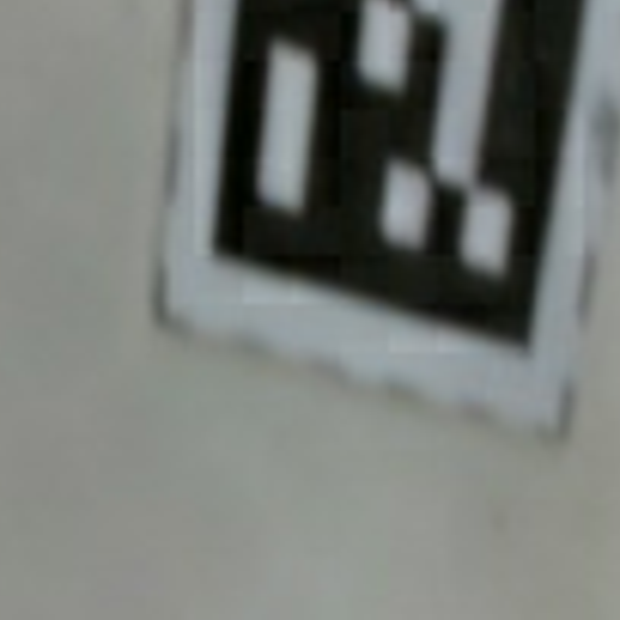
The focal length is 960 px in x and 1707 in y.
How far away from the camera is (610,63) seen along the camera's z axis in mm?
60

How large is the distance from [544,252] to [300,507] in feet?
0.057

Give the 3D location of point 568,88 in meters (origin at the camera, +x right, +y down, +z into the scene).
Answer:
(0.015, -0.007, 0.060)

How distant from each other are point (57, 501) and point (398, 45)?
2.6 centimetres

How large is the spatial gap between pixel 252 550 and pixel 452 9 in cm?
2.2

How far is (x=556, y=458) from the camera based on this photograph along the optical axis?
63mm

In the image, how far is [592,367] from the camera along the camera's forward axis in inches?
2.47

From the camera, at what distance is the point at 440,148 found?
2.33 inches

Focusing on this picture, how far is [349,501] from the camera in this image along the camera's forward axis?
2.43 inches

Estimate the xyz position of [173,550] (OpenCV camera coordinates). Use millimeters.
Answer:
(-9, 9, 60)

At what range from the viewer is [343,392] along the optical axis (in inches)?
2.38

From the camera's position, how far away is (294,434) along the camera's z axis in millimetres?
60

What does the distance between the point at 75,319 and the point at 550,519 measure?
3.1cm

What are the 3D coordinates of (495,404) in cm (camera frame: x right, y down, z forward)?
(1.2, 0.3, 6.2)

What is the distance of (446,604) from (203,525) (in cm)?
1.6

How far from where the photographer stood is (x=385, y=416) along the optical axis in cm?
6.1

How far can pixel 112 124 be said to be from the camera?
56 mm
